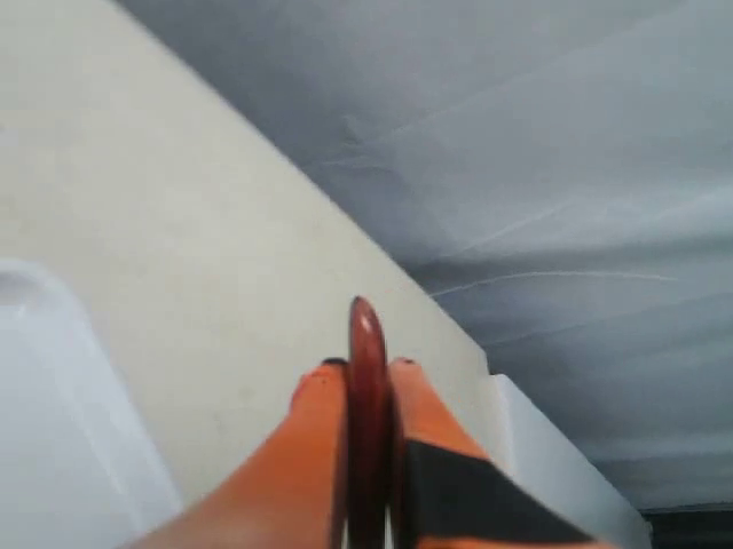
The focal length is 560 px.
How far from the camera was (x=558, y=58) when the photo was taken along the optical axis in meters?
0.498

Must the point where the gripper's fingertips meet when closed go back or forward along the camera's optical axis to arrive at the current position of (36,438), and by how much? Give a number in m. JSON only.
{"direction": "forward", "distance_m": 0.084}

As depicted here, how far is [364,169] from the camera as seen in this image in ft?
2.012

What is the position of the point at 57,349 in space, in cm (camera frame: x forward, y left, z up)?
(22.0, 11.9, -3.9)

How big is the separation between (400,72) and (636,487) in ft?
4.050

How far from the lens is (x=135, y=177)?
29.7 cm

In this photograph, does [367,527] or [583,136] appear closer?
[367,527]

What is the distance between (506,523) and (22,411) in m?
0.198

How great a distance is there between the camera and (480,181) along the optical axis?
2.049ft

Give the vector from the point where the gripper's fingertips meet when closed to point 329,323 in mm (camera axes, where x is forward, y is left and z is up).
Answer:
(297, 28, -23)

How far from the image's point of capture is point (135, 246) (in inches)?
11.07

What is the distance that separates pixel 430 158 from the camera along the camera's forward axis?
598 millimetres

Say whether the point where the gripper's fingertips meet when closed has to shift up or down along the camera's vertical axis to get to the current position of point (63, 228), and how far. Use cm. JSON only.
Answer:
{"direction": "up", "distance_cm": 4.1}

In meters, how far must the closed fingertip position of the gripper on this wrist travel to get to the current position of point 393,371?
0.015

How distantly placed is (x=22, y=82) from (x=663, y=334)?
908 mm

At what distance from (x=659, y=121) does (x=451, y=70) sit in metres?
0.217

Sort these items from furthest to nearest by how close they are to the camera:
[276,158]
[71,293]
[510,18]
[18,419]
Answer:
[510,18], [276,158], [71,293], [18,419]

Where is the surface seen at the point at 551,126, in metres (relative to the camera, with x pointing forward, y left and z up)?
(0.561, -0.185, 0.121)

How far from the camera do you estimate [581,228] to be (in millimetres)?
688

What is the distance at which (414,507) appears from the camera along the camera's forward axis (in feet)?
0.222

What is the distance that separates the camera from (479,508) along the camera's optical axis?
0.218 ft

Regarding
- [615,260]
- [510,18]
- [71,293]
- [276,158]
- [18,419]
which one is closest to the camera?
[18,419]

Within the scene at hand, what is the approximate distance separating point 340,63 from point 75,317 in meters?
0.348

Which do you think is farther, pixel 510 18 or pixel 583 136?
pixel 583 136

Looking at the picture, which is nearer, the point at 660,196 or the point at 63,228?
the point at 63,228

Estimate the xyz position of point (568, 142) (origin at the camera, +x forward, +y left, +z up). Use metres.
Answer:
(0.577, -0.207, 0.109)

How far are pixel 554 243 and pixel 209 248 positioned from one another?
505mm
